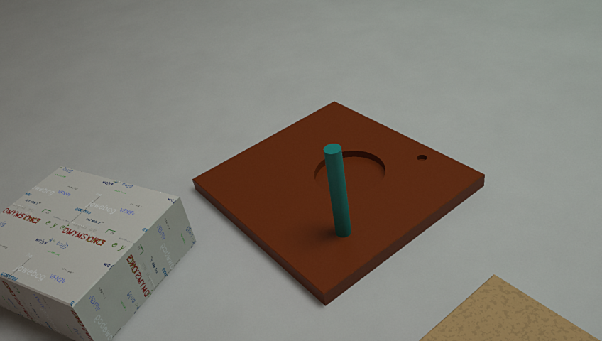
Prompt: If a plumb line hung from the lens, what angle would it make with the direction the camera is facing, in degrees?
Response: 53°.

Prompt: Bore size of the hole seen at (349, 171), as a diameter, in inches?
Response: 1.8 inches.

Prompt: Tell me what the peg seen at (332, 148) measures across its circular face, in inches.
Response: 0.4 inches.

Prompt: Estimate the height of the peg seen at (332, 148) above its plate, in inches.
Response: 2.3 inches.

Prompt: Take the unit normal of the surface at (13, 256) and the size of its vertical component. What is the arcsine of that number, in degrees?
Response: 90°.

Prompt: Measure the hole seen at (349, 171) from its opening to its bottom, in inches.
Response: 0.2 inches.

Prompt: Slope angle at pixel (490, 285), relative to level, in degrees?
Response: 1°.

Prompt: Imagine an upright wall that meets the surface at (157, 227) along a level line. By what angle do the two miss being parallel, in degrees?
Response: 0°.

